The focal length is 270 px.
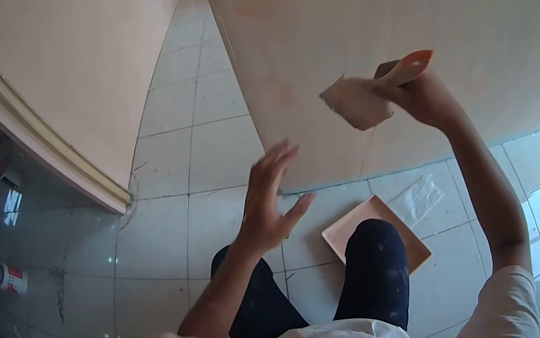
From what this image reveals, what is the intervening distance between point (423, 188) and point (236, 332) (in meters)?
0.889

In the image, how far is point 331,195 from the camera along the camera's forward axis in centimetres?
106.2

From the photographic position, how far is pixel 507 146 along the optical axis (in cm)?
98.2

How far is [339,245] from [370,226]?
0.874 feet

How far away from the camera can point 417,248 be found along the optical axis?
93.4cm

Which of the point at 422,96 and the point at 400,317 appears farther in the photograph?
the point at 400,317

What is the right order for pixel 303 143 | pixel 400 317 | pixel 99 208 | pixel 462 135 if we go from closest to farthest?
pixel 462 135
pixel 400 317
pixel 303 143
pixel 99 208

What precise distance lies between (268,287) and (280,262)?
359 millimetres

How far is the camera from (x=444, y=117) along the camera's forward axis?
0.297 meters

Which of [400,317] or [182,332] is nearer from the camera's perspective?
[182,332]

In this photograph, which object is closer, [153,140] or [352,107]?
[352,107]

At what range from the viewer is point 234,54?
0.496 m

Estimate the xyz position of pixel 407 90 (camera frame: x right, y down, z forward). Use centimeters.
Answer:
(17.6, -9.6, 30.4)

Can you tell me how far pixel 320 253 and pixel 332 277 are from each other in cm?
10.1

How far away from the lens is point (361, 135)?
853mm

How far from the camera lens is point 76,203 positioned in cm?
120.4

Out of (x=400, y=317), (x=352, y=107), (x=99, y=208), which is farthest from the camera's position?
(x=99, y=208)

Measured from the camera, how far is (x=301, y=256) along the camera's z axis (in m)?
0.980

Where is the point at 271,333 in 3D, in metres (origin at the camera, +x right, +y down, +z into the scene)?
(0.003, 0.414, 0.595)

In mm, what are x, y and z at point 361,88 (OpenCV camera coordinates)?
(122, -105, 335)

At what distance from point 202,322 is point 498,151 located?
139.4 centimetres

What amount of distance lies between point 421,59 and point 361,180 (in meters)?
0.839

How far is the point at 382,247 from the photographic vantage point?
2.036 feet
